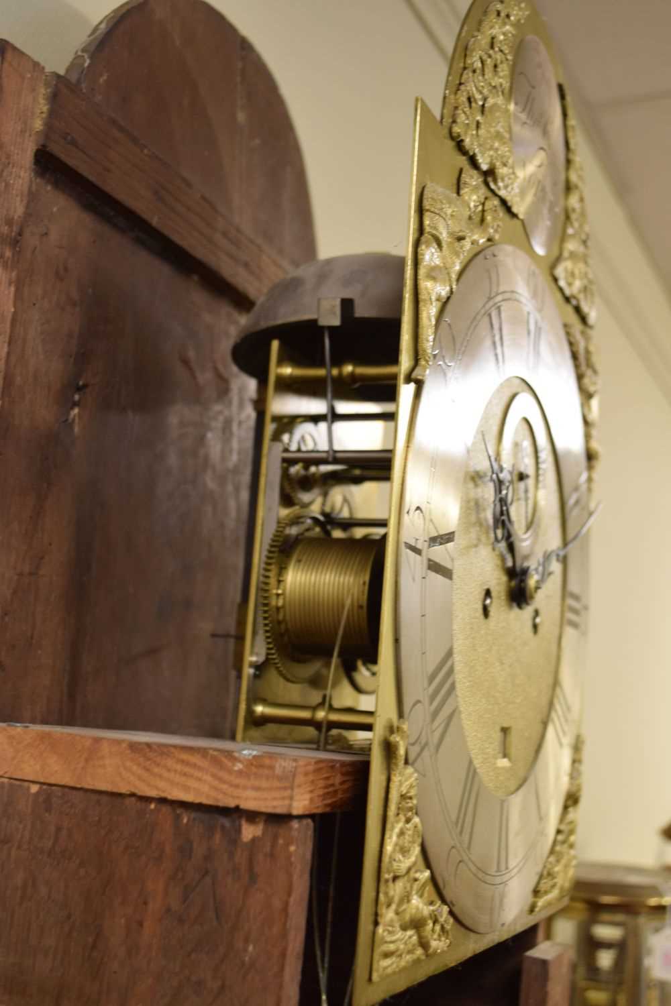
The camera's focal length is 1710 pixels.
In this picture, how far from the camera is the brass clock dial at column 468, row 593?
around 68.2 cm
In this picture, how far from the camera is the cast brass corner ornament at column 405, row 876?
around 61.3 cm
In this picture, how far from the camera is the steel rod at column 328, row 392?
around 72.6 cm
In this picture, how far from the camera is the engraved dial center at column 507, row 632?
around 72.3 cm
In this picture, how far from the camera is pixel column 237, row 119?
around 84.1 cm
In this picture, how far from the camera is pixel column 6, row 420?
around 67.2 cm
